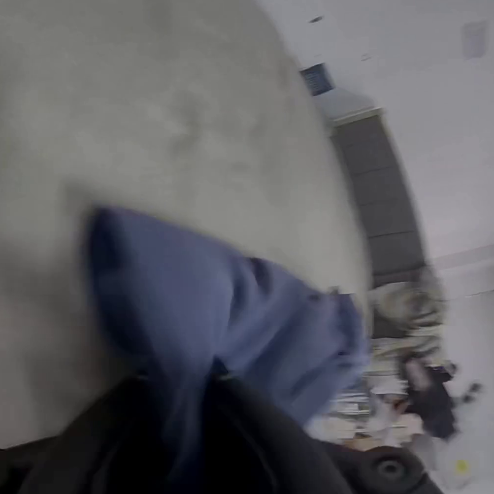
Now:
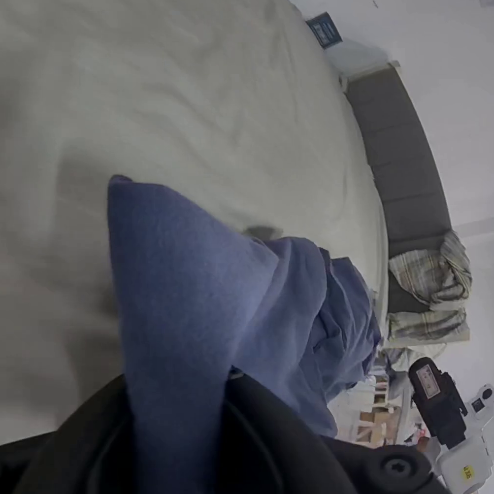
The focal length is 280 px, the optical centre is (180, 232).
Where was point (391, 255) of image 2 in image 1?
[374, 287]
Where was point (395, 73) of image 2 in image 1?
[380, 120]
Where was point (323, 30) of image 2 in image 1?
[316, 79]
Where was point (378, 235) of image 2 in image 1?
[363, 268]
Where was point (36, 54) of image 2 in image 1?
[180, 139]
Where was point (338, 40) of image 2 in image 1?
[329, 88]
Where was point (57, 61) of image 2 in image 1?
[191, 145]
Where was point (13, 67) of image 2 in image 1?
[170, 149]
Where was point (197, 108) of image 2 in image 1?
[255, 178]
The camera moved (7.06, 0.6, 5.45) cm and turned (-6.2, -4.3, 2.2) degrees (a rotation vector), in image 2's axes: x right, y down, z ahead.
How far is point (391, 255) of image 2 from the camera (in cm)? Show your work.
Match in image 1: (374, 287)
Lens distortion: too large to triangulate
Depth by eye ≈ 79.5 cm
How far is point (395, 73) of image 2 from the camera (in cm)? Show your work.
Match in image 1: (380, 120)
Lens distortion: too large to triangulate
Depth by eye ≈ 88.4 cm
